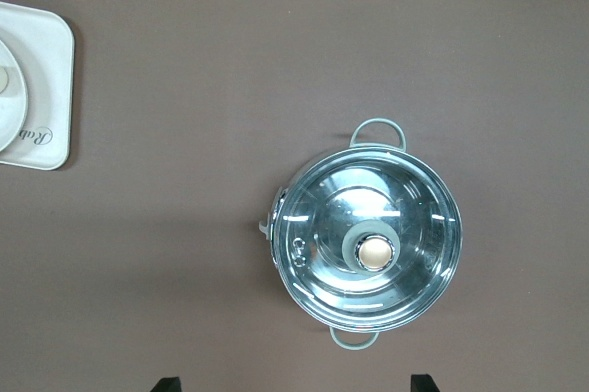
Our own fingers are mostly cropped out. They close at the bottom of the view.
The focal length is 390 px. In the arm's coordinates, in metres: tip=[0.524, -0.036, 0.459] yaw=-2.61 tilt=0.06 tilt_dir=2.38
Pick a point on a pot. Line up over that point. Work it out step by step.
Pot: at (363, 229)
Going straight down, the gripper lands at: (306, 240)
Gap right in the image ~ 0.068 m
Gap up in the image ~ 0.020 m
Image right, in the arm's axes = (cos(yaw), sin(yaw)) = (cos(-2.61), sin(-2.61)) = (-0.862, -0.507)
Image up, in the arm's axes = (-sin(yaw), cos(yaw)) = (0.507, -0.862)
Move = gap right * image right + gap up * image up = 0.068 * (-0.862, -0.507) + 0.020 * (0.507, -0.862) = (-0.048, -0.052) m
Target = tip + move = (0.524, -0.036) + (-0.048, -0.052) = (0.476, -0.088) m
Length of the move = sqrt((-0.048)**2 + (-0.052)**2) = 0.071 m
Already lined up (within 0.02 m)? 0.071 >= 0.02, so no
